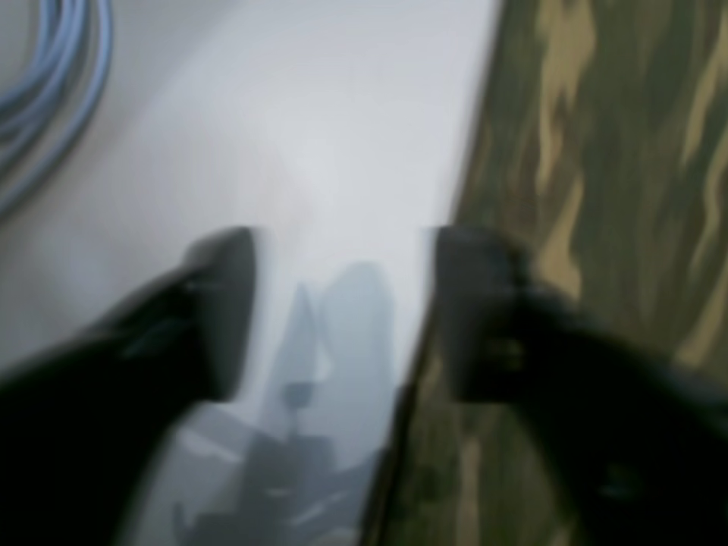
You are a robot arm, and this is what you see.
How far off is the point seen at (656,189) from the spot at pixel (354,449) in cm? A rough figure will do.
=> 15
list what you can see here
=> blue-grey cable, white surface, camo-patterned material, dark gripper fingers
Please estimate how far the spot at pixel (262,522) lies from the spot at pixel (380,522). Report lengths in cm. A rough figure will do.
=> 4
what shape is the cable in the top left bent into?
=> curved loops, like part of a coil
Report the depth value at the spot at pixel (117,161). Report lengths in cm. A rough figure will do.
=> 17
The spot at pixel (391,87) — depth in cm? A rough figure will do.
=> 16
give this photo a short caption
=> gripper over a pale surface and camo fabric
